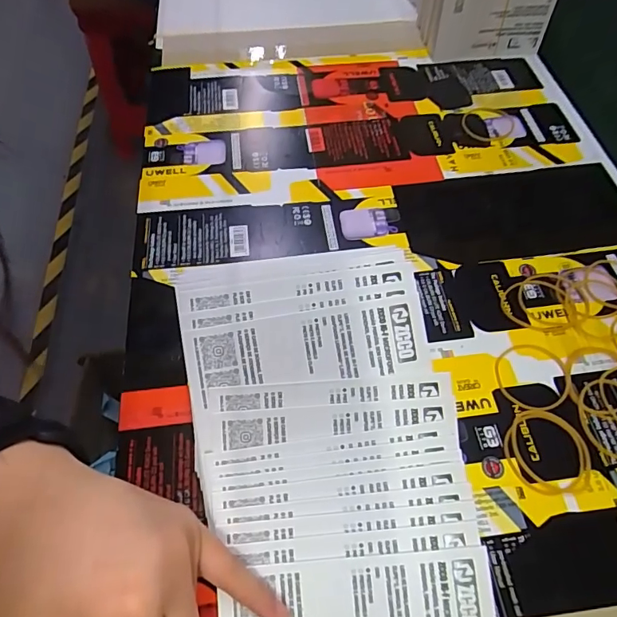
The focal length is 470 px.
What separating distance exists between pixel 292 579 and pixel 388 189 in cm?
29.3

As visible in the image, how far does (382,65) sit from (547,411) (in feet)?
1.244

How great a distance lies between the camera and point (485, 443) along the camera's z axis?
0.278 m

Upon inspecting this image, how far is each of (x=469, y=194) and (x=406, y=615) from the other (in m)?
0.308

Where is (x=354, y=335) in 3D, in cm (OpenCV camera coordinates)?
(2.3, 1.3, 23.7)

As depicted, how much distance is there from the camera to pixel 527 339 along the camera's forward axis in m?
0.314

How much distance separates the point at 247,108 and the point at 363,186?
15.3 cm

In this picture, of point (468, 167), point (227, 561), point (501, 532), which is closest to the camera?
point (227, 561)

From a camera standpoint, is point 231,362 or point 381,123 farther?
point 381,123

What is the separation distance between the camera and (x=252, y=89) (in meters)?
0.472

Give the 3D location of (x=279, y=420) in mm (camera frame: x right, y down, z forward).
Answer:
(-14, 55, 230)

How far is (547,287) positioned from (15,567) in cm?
33.7

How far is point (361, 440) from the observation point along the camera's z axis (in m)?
0.229

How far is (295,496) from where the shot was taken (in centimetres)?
22.1

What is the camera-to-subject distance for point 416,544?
0.214 metres

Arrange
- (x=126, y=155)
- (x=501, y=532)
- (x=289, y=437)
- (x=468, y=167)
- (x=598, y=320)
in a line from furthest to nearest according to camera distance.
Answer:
(x=126, y=155) > (x=468, y=167) > (x=598, y=320) > (x=501, y=532) > (x=289, y=437)

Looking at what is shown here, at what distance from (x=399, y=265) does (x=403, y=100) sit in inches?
10.92

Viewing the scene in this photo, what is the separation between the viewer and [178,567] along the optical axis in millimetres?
170

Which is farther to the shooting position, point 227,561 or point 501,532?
point 501,532

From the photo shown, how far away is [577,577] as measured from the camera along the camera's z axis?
0.794 ft

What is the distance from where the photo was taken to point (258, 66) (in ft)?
1.605

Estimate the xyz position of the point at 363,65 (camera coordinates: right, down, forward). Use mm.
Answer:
(57, -250, 486)

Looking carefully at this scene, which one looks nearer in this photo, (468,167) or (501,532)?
(501,532)
